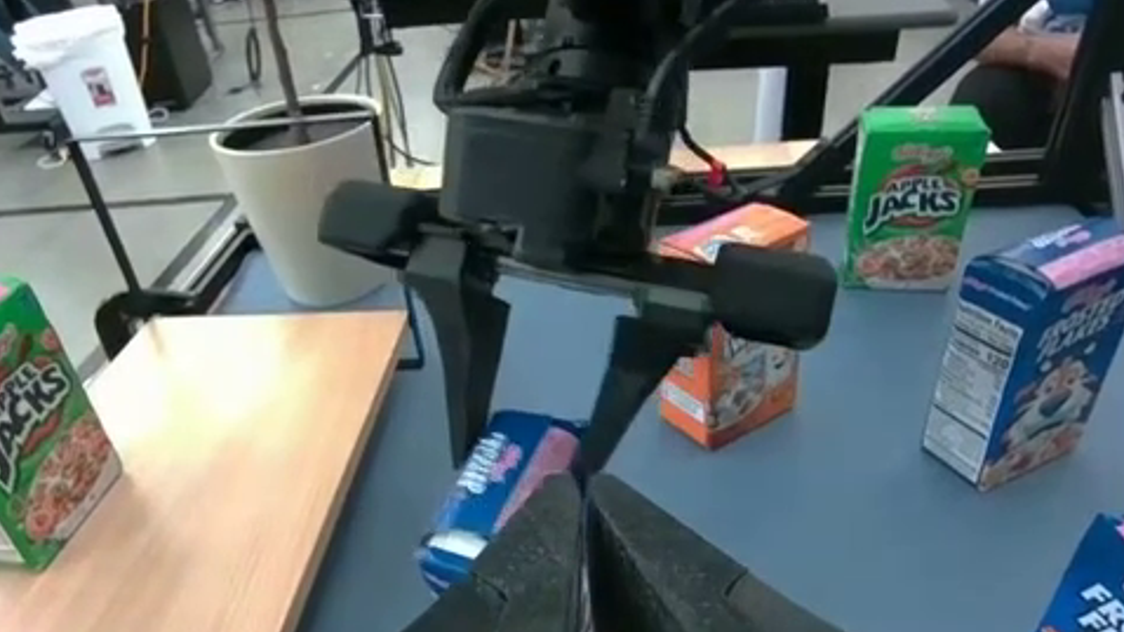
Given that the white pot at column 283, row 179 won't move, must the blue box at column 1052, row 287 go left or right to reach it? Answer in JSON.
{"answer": "left"}
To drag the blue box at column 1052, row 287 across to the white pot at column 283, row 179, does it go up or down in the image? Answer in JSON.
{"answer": "up"}
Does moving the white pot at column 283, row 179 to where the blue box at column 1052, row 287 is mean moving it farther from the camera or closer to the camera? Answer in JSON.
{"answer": "closer"}
